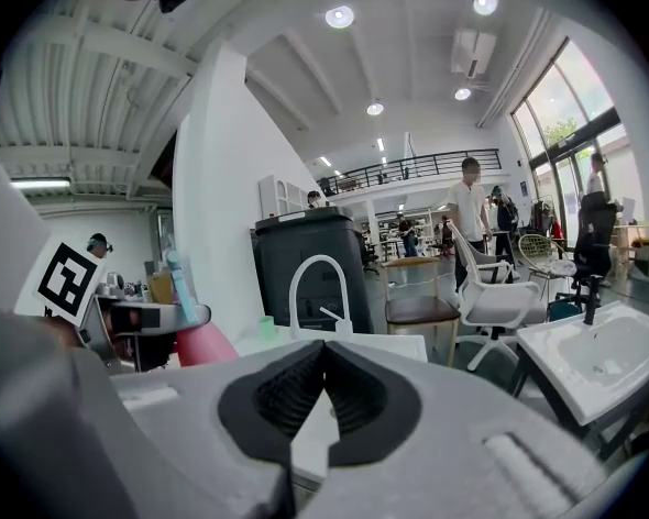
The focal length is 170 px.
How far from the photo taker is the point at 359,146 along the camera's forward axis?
522.3 centimetres

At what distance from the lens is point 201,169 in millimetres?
561

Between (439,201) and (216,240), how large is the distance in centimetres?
675.0

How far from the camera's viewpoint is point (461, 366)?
752 millimetres

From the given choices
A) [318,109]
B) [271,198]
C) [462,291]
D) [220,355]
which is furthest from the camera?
[318,109]

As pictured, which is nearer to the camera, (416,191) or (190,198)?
(190,198)

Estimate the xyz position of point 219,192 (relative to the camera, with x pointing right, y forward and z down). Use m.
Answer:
(-0.469, 0.638, -0.299)

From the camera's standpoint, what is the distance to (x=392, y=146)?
5.03 m

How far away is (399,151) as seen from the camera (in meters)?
5.06

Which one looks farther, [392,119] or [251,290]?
[392,119]

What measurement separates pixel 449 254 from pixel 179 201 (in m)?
5.77

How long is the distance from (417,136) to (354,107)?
91.80 inches

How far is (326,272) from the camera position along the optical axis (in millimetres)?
796

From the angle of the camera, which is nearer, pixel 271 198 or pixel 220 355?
pixel 220 355

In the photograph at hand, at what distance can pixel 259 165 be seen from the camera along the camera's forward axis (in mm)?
2100

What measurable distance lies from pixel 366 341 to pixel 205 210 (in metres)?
0.81

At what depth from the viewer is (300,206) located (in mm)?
2632

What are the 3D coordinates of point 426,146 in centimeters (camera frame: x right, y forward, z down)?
(349.5, 453.7, -385.1)

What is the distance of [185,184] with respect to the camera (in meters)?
0.63

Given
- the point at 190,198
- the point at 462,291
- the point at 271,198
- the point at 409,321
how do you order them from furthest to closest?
the point at 271,198 → the point at 462,291 → the point at 409,321 → the point at 190,198

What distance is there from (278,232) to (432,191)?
19.846 ft

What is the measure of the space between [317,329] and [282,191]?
1967mm

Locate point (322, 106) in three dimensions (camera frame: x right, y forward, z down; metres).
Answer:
(-0.025, 4.185, -4.906)
